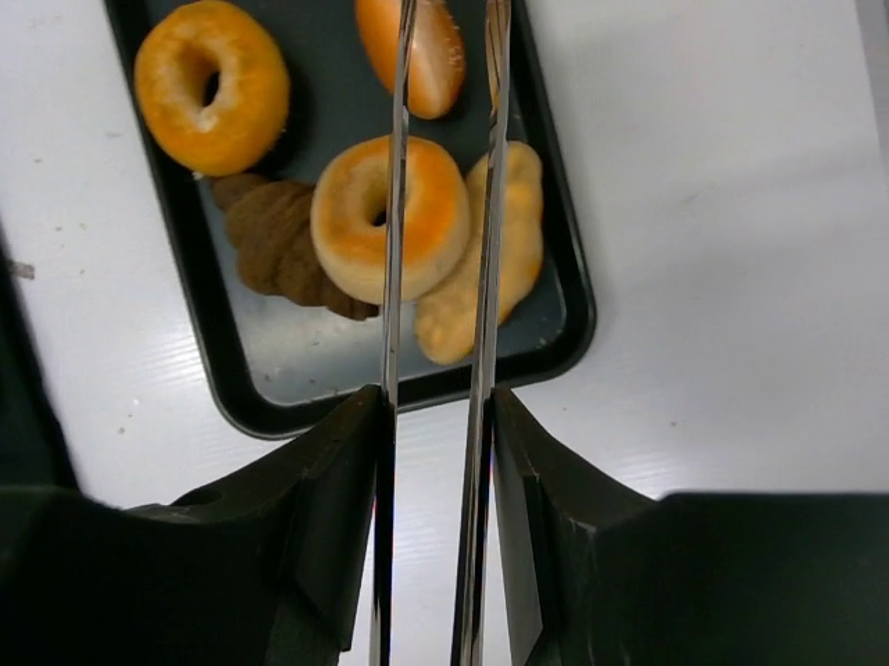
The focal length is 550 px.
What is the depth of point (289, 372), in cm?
35.4
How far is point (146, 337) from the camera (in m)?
0.361
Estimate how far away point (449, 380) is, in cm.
33.6
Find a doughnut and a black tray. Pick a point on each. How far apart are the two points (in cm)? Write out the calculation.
Doughnut: at (209, 38), depth ≈ 30.3 cm
Black tray: at (282, 361), depth ≈ 35.3 cm
Offset in the image plane ≈ 18.7 cm
Depth offset = 35.3 - 30.3 = 5.0 cm
Straight-line distance = sqrt(offset in the image plane^2 + depth offset^2) = sqrt(18.7^2 + 5.0^2) = 19.4 cm
